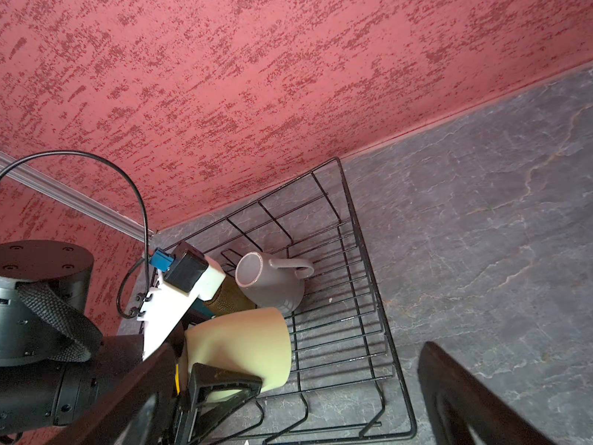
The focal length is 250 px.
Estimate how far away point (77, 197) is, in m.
0.735
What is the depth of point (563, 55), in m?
0.400
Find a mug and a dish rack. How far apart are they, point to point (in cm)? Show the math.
Mug: pixel (268, 277), depth ≈ 36.6 cm
Dish rack: pixel (343, 401), depth ≈ 34.7 cm
Gap in the image plane ≈ 18.9 cm
Depth gap = 36.6 - 34.7 = 1.9 cm
Distance = sqrt(gap in the image plane^2 + depth gap^2) = sqrt(18.9^2 + 1.9^2) = 19.0 cm
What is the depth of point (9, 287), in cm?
15.0
